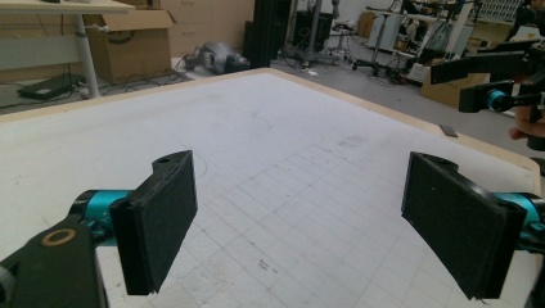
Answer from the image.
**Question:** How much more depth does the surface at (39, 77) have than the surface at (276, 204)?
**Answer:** Roughly 1.70 meters.

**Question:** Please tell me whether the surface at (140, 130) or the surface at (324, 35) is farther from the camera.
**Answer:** The surface at (324, 35).

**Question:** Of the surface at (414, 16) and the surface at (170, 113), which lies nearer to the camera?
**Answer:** The surface at (170, 113).

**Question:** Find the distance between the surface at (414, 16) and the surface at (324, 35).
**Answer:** Roughly 0.99 meters.

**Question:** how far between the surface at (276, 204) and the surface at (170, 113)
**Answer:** Roughly 0.23 meters.

